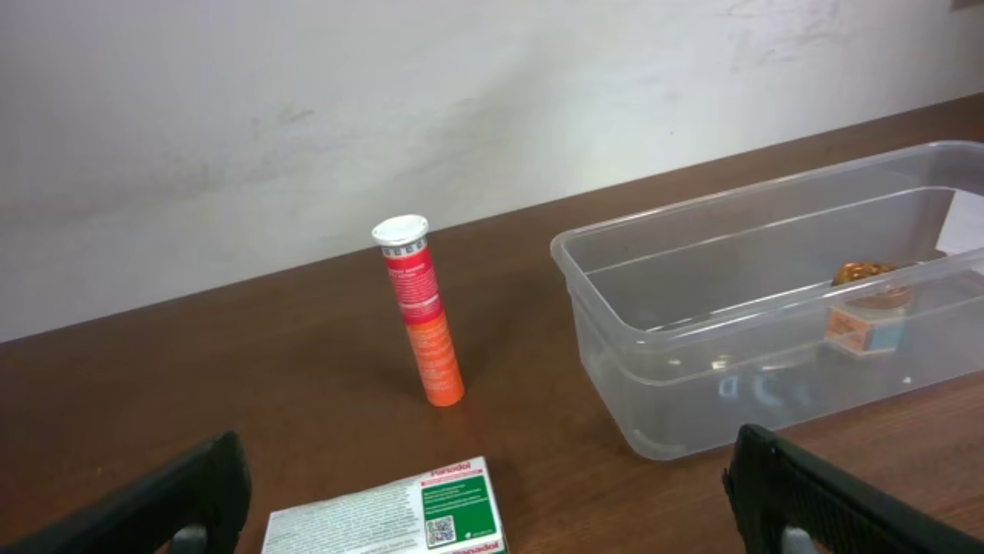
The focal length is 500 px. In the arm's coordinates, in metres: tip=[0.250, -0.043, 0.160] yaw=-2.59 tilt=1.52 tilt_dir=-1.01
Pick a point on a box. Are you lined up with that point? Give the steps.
Box: at (386, 516)
Where the gripper would land if lowered vertically: below the image
Offset right in the image ≈ -0.077 m
Offset up in the image ≈ 0.094 m
Image right, in the arm's axes = (cos(yaw), sin(yaw)) = (cos(-2.59), sin(-2.59)) = (-0.852, -0.524)
Image up, in the arm's axes = (-sin(yaw), cos(yaw)) = (0.524, -0.852)
Move = offset right · image right + offset up · image up = -0.077 · (-0.852, -0.524) + 0.094 · (0.524, -0.852) = (0.115, -0.040) m
New position = tip + move = (0.250, -0.043) + (0.115, -0.040) = (0.365, -0.083) m
Distance to move = √(0.115² + (-0.040)²) = 0.122 m
Lined up (within 0.02 m)? 0.122 ≥ 0.02, so no
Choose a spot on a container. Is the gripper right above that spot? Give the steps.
Container: at (646, 362)
Where the gripper would land if lowered vertically: below the image
Offset right in the image ≈ 0.061 m
Offset up in the image ≈ 0.127 m
Image right, in the arm's axes = (cos(yaw), sin(yaw)) = (cos(-2.59), sin(-2.59)) = (-0.852, -0.524)
Image up, in the arm's axes = (-sin(yaw), cos(yaw)) = (0.524, -0.852)
Move = offset right · image right + offset up · image up = 0.061 · (-0.852, -0.524) + 0.127 · (0.524, -0.852) = (0.015, -0.140) m
New position = tip + move = (0.250, -0.043) + (0.015, -0.140) = (0.265, -0.183) m
Distance to move = √(0.015² + (-0.140)²) = 0.141 m
Lined up (within 0.02 m)? 0.141 ≥ 0.02, so no
